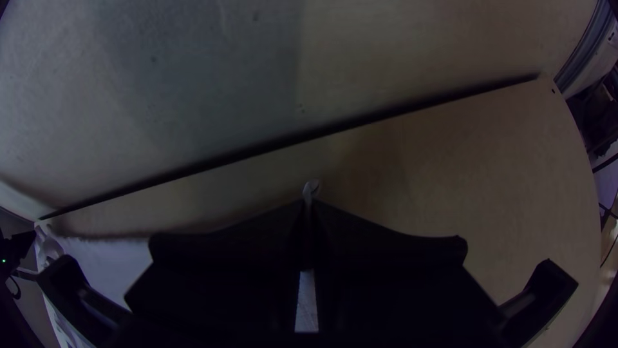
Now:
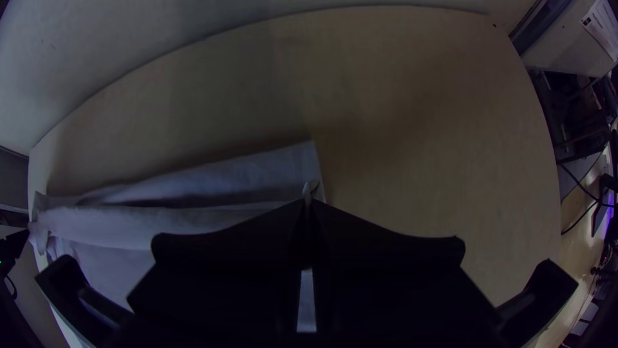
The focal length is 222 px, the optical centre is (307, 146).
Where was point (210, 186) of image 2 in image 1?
out of view
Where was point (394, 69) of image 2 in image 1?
[467, 227]
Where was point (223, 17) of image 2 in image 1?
[202, 143]
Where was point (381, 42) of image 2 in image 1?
[450, 183]
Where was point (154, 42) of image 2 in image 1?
[123, 168]
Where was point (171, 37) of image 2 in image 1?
[141, 165]
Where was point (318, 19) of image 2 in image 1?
[352, 146]
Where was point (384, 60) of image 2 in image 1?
[455, 217]
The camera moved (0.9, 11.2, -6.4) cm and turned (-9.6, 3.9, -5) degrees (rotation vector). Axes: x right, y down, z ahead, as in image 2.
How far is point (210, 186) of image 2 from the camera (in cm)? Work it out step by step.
In image 1: out of view, so can't triangulate
Depth ≈ 15.1 cm
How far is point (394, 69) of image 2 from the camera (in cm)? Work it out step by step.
In image 1: (467, 227)
Lens distortion: too large to triangulate
Depth ≈ 18.3 cm
